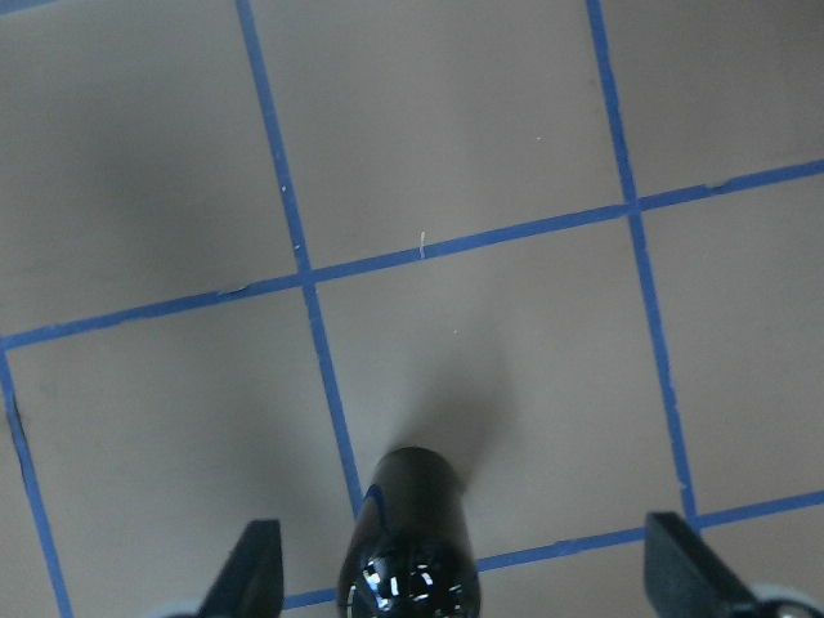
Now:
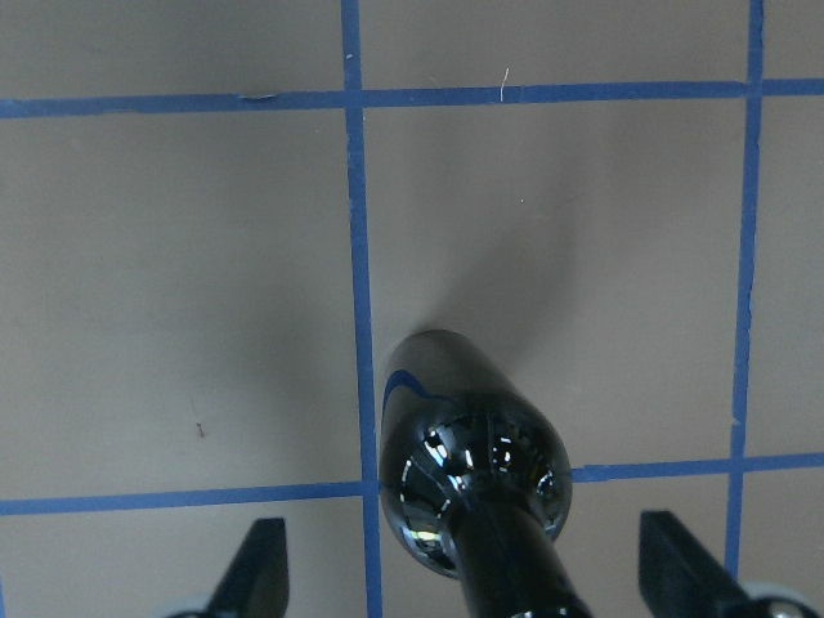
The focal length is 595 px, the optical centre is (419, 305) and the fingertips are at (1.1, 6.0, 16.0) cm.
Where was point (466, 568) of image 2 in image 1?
out of view
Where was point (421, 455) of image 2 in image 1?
[361, 581]
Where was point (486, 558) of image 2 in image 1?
out of view
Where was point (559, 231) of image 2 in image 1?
[493, 350]
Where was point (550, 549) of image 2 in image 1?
out of view
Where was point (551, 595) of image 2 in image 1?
out of view
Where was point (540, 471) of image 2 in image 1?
[448, 586]
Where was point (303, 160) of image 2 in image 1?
[275, 331]
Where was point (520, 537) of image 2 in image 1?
out of view
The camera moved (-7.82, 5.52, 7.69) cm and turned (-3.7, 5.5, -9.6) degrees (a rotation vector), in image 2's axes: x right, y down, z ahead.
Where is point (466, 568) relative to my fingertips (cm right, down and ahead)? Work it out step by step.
Same point in image 1: out of view, so can't triangulate
Depth by eye ≈ 18.3 cm
Right of the camera = (x - centre x) * depth / focal length = (466 - 419) * 18.3 / 595 = 1.4 cm
Down from the camera = (y - centre y) * depth / focal length = (568 - 305) * 18.3 / 595 = 8.1 cm
From the fingertips = (right, down, depth) - fingertips = (1.4, 8.1, 18.3) - (1.1, 6.0, 16.0) = (0.3, 2.1, 2.3) cm
Would the fingertips close on that exact spot? no
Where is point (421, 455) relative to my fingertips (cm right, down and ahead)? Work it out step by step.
Same point in image 1: (361, 581)
Lens distortion: small
Without the rotation = (361, 581) rotated by (3.7, -5.5, 9.6) degrees = (263, 522)
Shift in x = 263 - 421 = -158 px
Pixels from centre = 263 - 419 = -156 px
Depth = (focal length * move right - pixels from centre * move ahead) / shift = (595 * (-7.82) - (-156) * 7.69) / (-158) = (-4652.9 - (-1199.64)) / (-158) = -3453.26 / (-158) = 21.9 cm
Right of the camera = (x - centre x) * depth / focal length = (421 - 419) * 21.9 / 595 = 0.1 cm
Down from the camera = (y - centre y) * depth / focal length = (455 - 305) * 21.9 / 595 = 5.5 cm
From the fingertips = (right, down, depth) - fingertips = (0.1, 5.5, 21.9) - (1.1, 6.0, 16.0) = (-1.0, -0.5, 5.9) cm
Would the fingertips close on that exact spot? no
